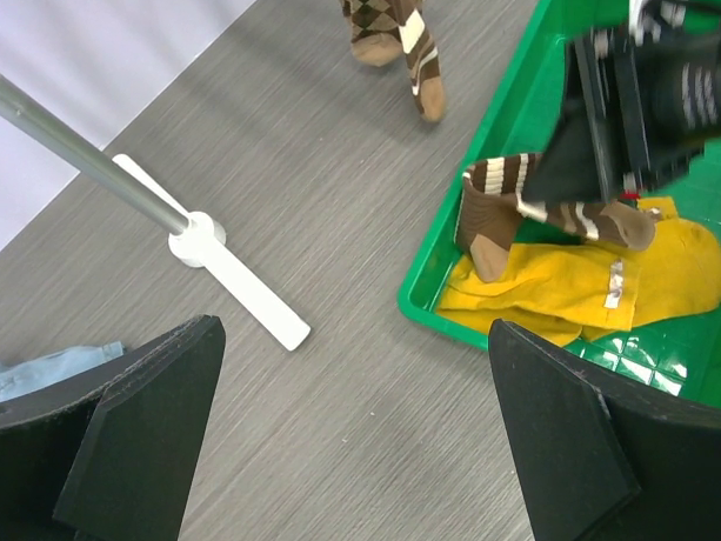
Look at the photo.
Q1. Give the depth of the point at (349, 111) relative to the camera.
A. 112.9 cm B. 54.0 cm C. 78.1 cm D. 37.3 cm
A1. B.

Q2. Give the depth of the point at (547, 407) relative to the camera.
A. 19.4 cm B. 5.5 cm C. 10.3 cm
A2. C.

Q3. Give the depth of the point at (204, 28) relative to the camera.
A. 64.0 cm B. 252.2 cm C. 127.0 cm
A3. A.

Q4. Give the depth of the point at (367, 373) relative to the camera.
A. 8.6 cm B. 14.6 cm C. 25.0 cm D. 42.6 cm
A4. D.

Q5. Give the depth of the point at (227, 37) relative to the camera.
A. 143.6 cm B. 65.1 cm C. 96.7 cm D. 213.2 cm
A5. B.

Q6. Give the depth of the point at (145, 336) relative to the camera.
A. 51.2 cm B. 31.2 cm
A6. A.

